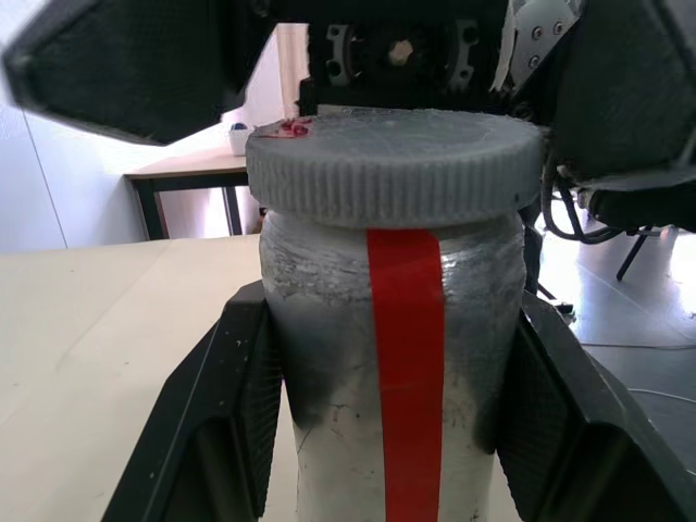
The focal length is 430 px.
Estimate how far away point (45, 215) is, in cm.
87.0
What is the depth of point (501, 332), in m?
0.068
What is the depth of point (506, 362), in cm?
7.2
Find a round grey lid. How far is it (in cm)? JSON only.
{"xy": [368, 168], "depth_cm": 5.7}
